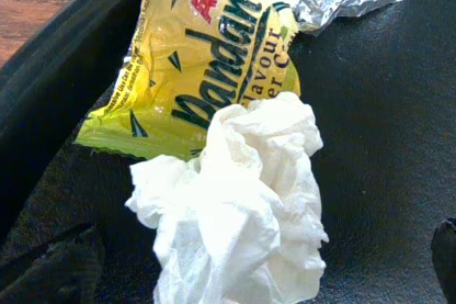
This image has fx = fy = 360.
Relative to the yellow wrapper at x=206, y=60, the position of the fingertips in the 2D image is lower.
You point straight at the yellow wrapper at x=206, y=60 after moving 15 mm left and 45 mm up.
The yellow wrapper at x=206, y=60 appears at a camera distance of 90 mm.
